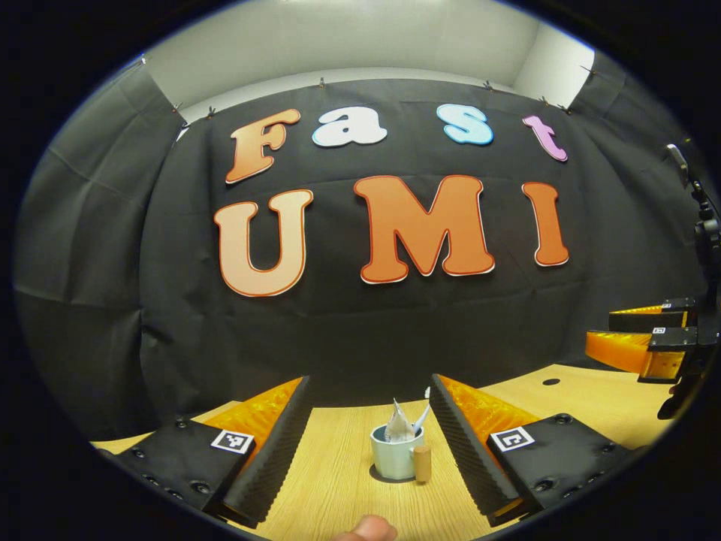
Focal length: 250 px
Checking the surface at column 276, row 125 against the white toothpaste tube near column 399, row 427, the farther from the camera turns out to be the surface at column 276, row 125.
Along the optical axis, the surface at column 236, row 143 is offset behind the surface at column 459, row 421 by 61.6 cm.
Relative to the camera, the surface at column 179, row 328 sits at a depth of 54.0 cm.
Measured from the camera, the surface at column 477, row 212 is 61.2 cm away.
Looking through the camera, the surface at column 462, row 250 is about 59.9 cm away.
